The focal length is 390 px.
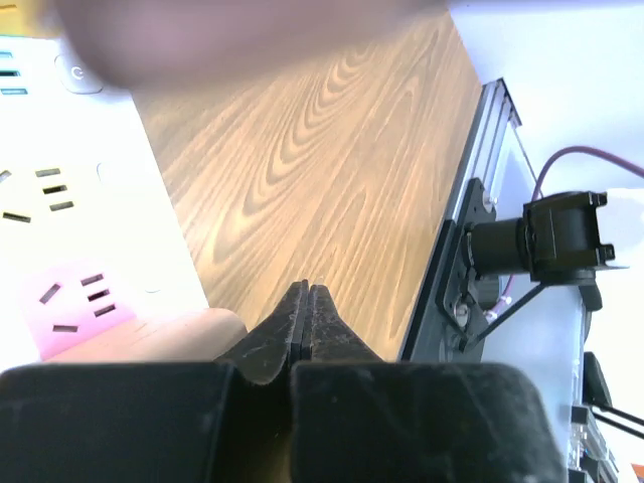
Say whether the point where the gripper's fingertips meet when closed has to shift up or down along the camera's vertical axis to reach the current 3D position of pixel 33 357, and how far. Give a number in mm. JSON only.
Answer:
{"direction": "down", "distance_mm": 20}

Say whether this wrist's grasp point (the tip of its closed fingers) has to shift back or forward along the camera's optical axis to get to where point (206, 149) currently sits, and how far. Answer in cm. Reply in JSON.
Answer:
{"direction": "forward", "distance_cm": 7.4}

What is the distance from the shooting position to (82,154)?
0.493 feet

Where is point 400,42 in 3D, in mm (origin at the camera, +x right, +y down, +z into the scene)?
(79, -213, 407)

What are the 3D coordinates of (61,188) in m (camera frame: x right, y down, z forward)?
(-0.096, -0.021, 0.143)

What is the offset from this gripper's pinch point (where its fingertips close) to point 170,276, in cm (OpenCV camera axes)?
(-6.1, -0.4, 2.1)

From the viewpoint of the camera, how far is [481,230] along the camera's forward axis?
431mm

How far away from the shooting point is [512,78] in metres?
0.596

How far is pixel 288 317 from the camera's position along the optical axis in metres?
0.107

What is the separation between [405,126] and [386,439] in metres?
0.393

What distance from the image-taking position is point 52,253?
0.453ft

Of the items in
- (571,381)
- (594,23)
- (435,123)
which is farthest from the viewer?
(571,381)

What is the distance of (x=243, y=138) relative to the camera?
243 millimetres

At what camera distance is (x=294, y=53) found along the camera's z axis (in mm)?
286

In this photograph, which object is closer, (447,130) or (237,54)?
(237,54)

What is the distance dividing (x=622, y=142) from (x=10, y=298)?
768mm

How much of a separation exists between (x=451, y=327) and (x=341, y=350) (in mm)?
353

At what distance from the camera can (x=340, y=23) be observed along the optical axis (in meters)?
0.333

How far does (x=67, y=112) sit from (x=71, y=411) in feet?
0.511

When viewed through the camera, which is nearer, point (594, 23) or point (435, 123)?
point (435, 123)

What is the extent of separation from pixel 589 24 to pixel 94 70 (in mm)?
596

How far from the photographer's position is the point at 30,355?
0.127 m

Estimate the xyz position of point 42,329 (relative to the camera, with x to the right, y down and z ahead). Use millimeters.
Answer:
(-96, 28, 132)

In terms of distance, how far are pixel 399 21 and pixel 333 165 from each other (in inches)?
8.53

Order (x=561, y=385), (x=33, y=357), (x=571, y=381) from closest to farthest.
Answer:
(x=33, y=357) < (x=561, y=385) < (x=571, y=381)

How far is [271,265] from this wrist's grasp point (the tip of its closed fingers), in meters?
0.102
